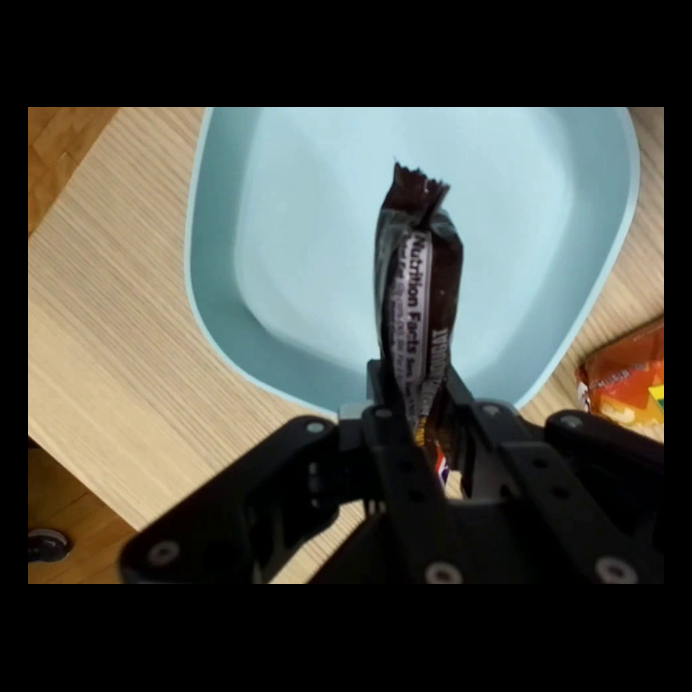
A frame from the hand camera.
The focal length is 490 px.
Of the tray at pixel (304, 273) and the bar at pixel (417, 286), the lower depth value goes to the bar.
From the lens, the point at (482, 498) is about 11.4 centimetres away.
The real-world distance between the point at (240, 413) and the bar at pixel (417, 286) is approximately 19.8 centimetres.
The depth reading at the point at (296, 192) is 24.5 centimetres.
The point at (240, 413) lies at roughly 30.2 centimetres from the camera.
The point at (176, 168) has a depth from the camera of 25.0 centimetres.
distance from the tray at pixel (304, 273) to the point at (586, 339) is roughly 14.8 centimetres
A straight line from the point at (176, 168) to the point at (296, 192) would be 6.5 centimetres long.
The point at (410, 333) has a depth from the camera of 14.0 centimetres.
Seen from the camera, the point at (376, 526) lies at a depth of 9.1 centimetres.
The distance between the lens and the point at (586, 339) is 25.2 centimetres.
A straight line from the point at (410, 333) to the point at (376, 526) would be 6.3 centimetres long.
